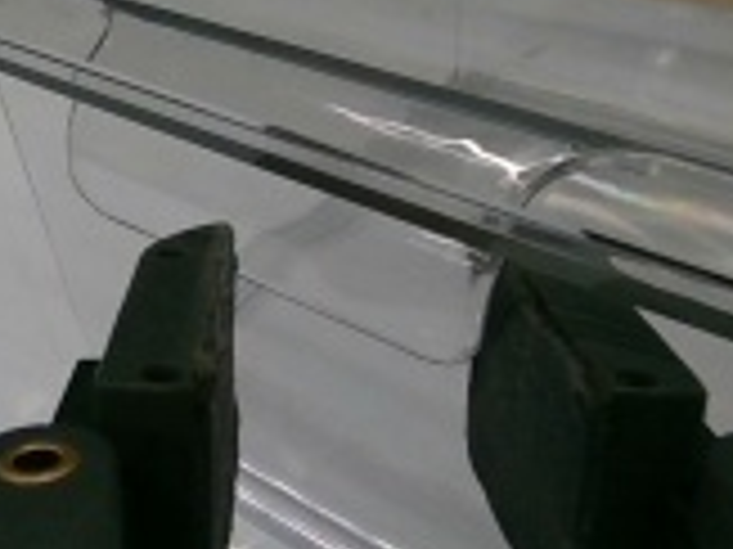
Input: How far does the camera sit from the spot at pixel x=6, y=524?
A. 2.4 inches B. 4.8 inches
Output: A
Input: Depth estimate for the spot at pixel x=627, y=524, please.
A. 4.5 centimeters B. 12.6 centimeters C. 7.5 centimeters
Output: C
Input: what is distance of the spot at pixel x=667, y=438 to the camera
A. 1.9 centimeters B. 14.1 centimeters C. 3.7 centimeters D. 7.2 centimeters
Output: D
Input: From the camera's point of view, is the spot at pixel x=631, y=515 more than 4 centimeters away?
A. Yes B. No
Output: A
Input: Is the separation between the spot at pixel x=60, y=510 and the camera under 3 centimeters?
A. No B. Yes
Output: A
